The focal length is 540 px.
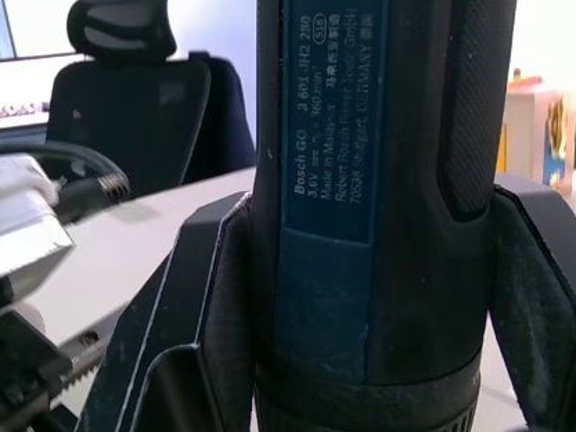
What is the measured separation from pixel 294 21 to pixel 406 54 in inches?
0.57

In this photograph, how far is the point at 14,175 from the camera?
133 millimetres

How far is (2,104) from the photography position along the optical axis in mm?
1243

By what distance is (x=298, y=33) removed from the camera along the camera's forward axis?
0.216ft

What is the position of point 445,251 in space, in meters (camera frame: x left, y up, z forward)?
(-0.021, -0.005, 0.072)

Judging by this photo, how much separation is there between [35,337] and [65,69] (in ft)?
3.525

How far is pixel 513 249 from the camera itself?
75 mm

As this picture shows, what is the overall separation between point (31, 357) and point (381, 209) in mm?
123

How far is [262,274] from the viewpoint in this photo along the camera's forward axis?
82 mm

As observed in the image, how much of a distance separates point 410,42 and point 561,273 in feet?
0.109

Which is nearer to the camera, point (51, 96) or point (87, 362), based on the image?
point (87, 362)

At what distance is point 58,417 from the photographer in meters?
0.164

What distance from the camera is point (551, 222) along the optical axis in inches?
2.85

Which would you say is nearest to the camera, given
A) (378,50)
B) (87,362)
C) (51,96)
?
(378,50)

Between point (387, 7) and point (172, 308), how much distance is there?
0.044 m

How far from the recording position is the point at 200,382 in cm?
6.4

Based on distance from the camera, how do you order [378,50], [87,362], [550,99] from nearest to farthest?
[378,50], [87,362], [550,99]

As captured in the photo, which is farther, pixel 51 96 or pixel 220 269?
pixel 51 96

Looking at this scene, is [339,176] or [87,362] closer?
[339,176]

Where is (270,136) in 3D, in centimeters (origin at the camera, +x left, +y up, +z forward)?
(0.2, 1.1, 7.3)

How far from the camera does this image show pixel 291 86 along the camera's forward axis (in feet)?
0.225

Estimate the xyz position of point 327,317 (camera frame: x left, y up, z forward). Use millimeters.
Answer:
(-6, -14, 77)
